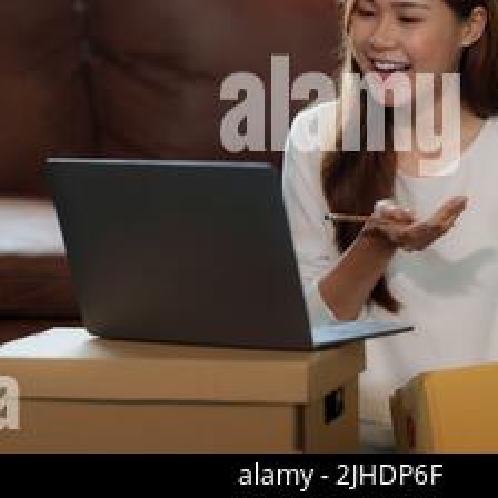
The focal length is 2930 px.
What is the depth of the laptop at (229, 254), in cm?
258.3
